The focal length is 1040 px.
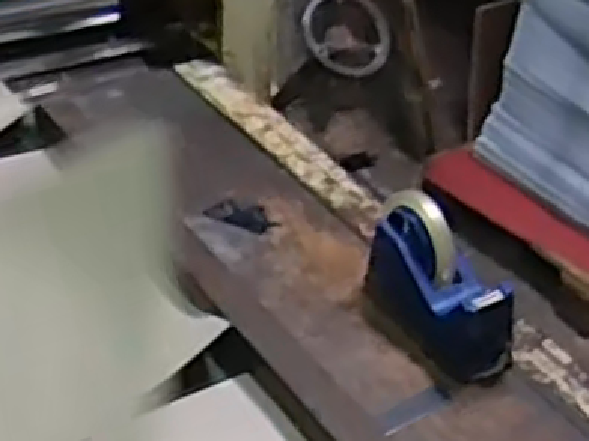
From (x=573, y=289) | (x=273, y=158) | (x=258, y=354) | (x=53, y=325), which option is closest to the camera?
(x=258, y=354)

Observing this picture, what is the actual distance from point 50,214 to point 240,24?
452 mm

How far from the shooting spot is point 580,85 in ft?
7.466

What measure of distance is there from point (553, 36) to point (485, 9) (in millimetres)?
348

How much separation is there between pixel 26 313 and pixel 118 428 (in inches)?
8.08

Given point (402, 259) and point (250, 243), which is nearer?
point (402, 259)

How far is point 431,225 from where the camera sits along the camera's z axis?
0.931 metres

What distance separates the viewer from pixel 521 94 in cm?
243.4

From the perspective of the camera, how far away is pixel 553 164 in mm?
2355

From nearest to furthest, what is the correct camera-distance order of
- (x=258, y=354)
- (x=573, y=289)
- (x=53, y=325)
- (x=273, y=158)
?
(x=258, y=354) < (x=53, y=325) < (x=273, y=158) < (x=573, y=289)

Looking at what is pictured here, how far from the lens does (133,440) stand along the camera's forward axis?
2.886 feet

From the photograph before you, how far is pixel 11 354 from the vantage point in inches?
40.47

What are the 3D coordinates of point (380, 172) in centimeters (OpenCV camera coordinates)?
(22.1, -12.4, 267.2)

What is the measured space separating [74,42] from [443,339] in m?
0.783

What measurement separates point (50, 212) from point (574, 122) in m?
1.520

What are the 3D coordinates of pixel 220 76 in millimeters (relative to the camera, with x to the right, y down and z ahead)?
(-99, -194, 1409)

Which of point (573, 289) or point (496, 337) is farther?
point (573, 289)

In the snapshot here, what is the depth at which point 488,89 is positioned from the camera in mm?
2693

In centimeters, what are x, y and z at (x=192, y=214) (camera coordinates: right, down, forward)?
(-10.8, -0.6, 111.1)

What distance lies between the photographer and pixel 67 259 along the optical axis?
41.78 inches

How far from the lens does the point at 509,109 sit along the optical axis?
2474mm

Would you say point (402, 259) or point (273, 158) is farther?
point (273, 158)

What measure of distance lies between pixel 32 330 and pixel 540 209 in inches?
62.38
